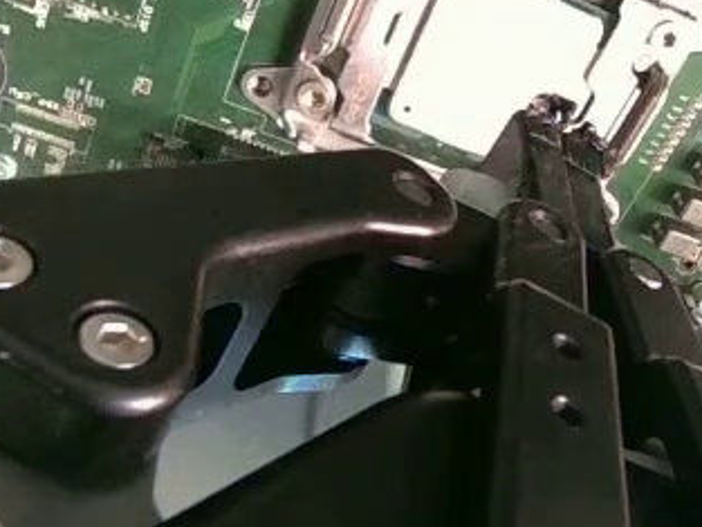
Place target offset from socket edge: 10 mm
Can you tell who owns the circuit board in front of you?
No, I can't tell who owns the circuit board from this photo.

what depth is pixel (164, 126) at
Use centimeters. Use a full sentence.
Measured from the camera, pixel (164, 126) is 22.2cm away.

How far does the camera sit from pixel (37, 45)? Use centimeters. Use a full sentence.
The z-distance from the camera to pixel (37, 45) is 21.2cm.

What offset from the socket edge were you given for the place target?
The place target's offset from the socket edge is 10 mm.

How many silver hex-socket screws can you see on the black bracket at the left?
Two screws

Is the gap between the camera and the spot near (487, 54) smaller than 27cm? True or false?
True

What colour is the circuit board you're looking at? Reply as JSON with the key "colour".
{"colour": "green"}

